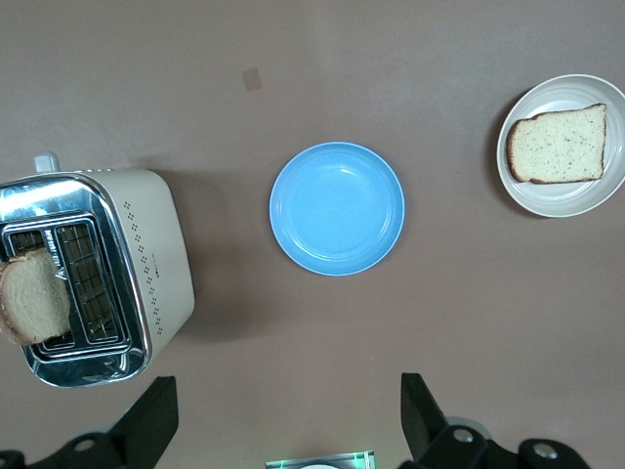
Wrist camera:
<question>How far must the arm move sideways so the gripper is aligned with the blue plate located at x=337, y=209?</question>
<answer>My estimate is 43 mm right.</answer>
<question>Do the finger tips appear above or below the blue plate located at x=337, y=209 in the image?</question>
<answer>The finger tips appear below the blue plate located at x=337, y=209 in the image.</answer>
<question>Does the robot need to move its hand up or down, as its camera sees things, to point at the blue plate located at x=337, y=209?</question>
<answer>Up, as the camera sees it.</answer>
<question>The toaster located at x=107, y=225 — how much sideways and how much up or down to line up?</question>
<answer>Go 215 mm left and 55 mm up.</answer>
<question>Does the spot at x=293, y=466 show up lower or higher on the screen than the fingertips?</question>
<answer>The spot at x=293, y=466 is lower in the 2D image.</answer>
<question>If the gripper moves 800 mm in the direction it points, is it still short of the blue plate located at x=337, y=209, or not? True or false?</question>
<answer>false</answer>
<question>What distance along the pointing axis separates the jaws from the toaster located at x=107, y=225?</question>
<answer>I'd say 248 mm.</answer>
